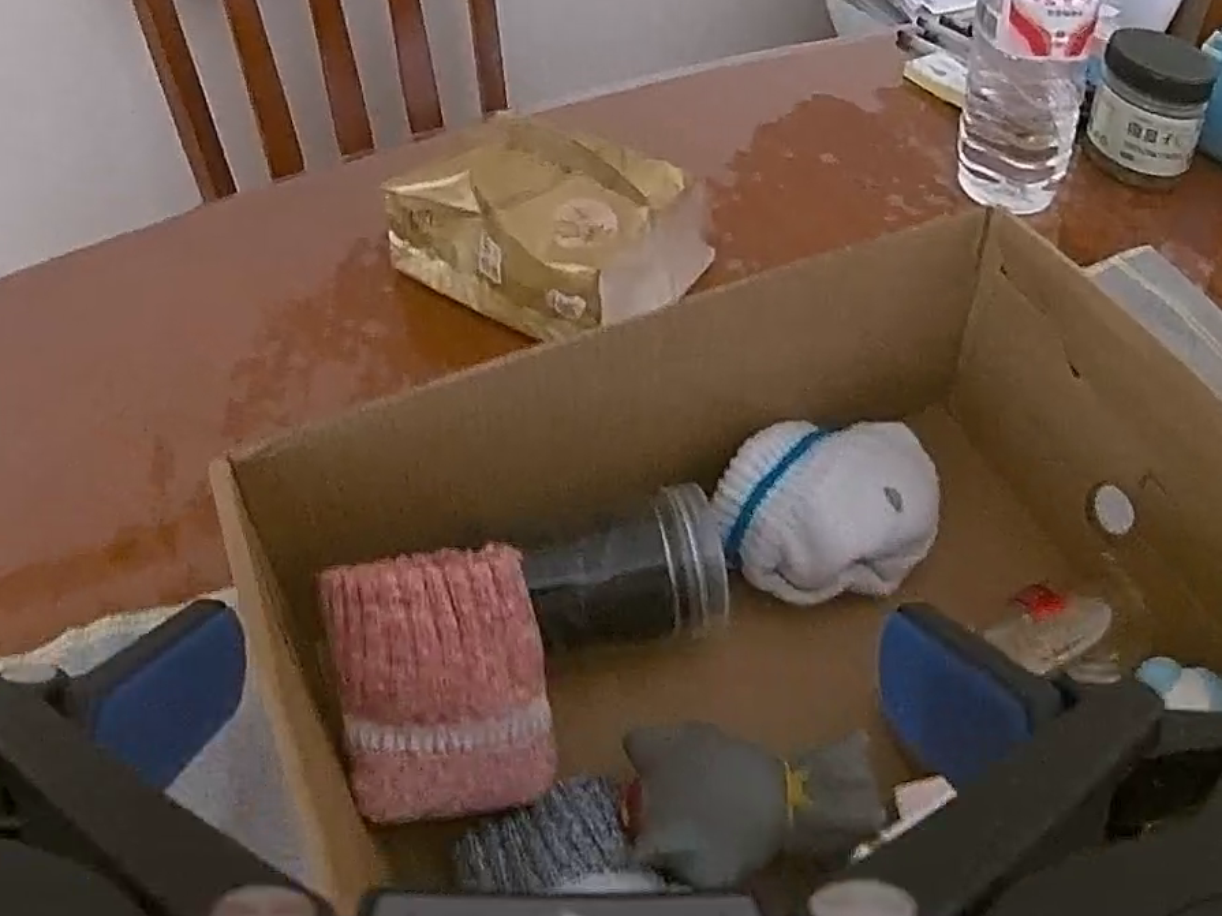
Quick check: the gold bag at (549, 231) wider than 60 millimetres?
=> yes
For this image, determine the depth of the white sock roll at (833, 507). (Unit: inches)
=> about 13.0 inches
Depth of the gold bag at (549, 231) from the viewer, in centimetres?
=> about 43.5 centimetres
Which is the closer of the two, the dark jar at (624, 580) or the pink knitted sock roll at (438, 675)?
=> the pink knitted sock roll
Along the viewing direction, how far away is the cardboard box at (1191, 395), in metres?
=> about 0.284 metres
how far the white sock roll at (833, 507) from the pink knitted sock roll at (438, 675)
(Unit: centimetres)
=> about 14.3 centimetres
